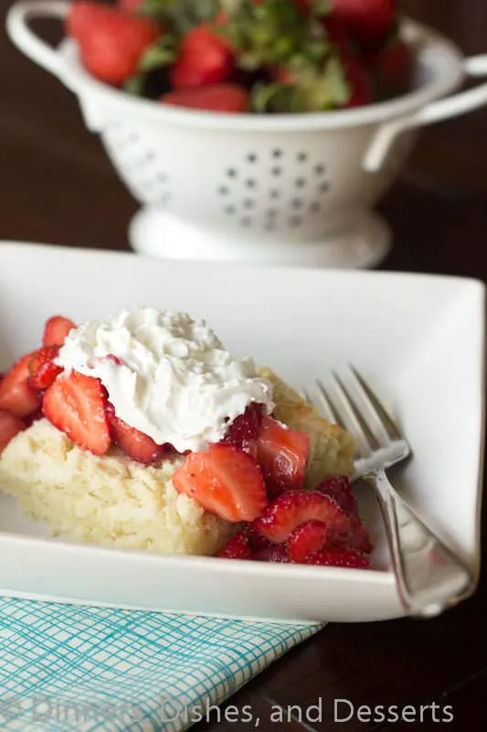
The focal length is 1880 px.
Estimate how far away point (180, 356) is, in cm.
76.1
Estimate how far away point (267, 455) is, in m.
0.747
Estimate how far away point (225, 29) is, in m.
0.953
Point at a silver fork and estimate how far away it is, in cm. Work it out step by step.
Pixel: (403, 525)
Opposite edges: (333, 371), (443, 609)
Span in the image = sqrt((443 - 333)**2 + (609 - 371)**2) = 262 px
True span ~ 9.6 cm
Distance from the camera = focal length * true span / span in the image = 1880 * 9.6 / 262 = 68.9 cm
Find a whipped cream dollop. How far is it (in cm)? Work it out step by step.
Pixel: (167, 375)
Opposite edges: (68, 335), (269, 412)
Span in the image = sqrt((269 - 68)**2 + (412 - 335)**2) = 215 px
True span ~ 8.6 cm
Distance from the camera = focal length * true span / span in the image = 1880 * 8.6 / 215 = 75.2 cm
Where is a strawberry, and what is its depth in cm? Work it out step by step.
Pixel: (300, 514)
Opposite edges: (254, 521), (344, 511)
Span in the image = sqrt((344 - 254)**2 + (521 - 511)**2) = 91 px
True span ~ 3.4 cm
Distance from the camera = focal length * true span / span in the image = 1880 * 3.4 / 91 = 70.2 cm
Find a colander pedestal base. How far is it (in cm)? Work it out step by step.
Pixel: (255, 250)
Opposite edges: (129, 239), (388, 250)
Span in the image = sqrt((388 - 129)**2 + (250 - 239)**2) = 259 px
True span ~ 14.1 cm
Distance from the camera = focal length * true span / span in the image = 1880 * 14.1 / 259 = 102.3 cm
